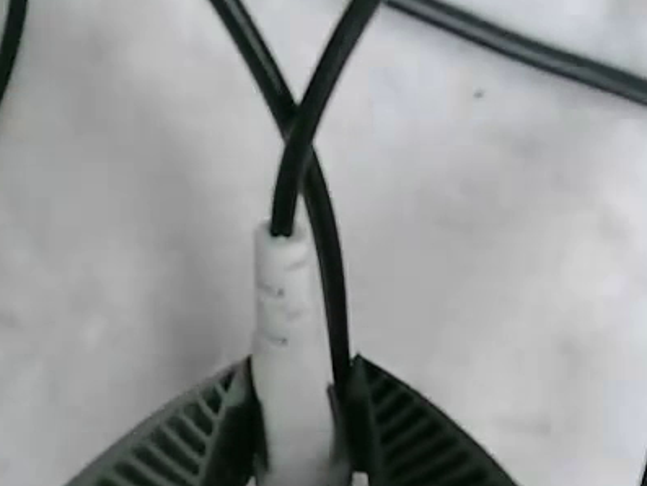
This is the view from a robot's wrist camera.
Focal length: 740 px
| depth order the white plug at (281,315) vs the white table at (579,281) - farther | the white table |
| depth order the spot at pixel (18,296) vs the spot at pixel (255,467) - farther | the spot at pixel (18,296) |
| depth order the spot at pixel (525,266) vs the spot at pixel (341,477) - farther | the spot at pixel (525,266) |
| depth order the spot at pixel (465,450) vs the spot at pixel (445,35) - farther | the spot at pixel (445,35) |
